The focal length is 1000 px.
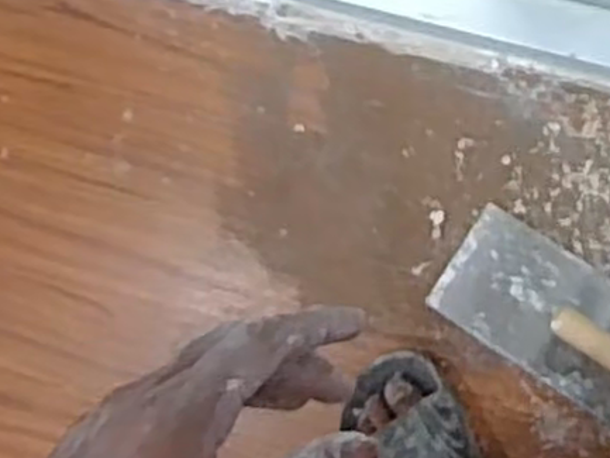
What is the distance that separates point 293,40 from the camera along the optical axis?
1.017m

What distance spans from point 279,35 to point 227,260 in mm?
220

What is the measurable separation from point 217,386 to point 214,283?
0.666 meters

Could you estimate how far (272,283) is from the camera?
1.001 meters

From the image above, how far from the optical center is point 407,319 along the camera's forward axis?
93.5 cm

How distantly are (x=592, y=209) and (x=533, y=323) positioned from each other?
11.7cm

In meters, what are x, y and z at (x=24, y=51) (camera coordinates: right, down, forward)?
(-0.265, -0.172, 1.140)

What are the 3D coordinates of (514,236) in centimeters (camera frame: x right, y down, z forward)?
(18.8, 0.5, 90.1)

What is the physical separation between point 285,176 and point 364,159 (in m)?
0.080

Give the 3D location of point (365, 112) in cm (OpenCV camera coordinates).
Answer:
(6.0, -10.9, 98.0)

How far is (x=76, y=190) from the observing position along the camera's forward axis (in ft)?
3.583

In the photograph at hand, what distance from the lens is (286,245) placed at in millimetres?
997

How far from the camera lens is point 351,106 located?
0.987 metres

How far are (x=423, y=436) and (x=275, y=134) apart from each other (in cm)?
33.3

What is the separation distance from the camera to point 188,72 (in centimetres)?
105.9

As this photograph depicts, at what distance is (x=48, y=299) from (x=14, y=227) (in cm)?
7.8

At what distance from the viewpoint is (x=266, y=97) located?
1022 mm

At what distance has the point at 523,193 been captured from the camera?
90.7cm

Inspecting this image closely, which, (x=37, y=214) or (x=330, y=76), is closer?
(x=330, y=76)
